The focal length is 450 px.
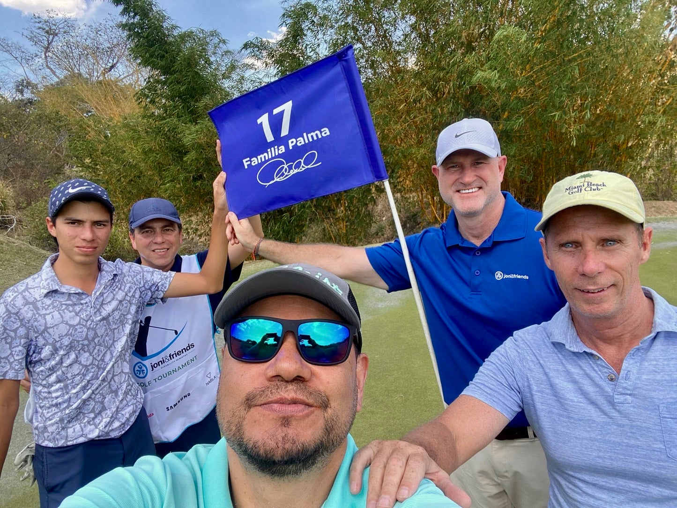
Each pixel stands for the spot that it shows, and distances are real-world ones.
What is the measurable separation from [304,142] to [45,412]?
1352mm

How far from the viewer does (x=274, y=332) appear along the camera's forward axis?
0.94 metres

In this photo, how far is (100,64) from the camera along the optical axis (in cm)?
1675

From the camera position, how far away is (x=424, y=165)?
688 centimetres

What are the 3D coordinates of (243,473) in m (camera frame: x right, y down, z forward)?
(-0.19, 0.44, 0.90)

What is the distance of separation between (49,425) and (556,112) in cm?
572

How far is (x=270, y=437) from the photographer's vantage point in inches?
33.6

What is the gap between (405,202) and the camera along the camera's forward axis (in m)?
8.54

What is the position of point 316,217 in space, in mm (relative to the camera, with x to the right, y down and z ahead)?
(-372, -608, 7500)

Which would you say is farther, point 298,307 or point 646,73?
point 646,73

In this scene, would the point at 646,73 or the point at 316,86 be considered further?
the point at 646,73

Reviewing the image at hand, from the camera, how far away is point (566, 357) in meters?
1.16

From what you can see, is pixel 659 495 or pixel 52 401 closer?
pixel 659 495

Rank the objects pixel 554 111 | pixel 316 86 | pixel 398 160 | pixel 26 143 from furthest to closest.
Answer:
pixel 26 143
pixel 398 160
pixel 554 111
pixel 316 86

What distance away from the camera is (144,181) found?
8.39 metres

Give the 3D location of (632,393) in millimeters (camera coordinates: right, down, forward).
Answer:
(677, 321, 1043)

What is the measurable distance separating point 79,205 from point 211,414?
0.96m

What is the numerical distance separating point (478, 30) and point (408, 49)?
3.27 feet

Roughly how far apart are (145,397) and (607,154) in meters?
7.39

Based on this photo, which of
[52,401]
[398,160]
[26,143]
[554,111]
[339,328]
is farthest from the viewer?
[26,143]

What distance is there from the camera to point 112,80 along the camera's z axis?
15727 mm

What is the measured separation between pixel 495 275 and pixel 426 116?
17.4ft

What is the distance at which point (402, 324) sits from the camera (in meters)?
4.09
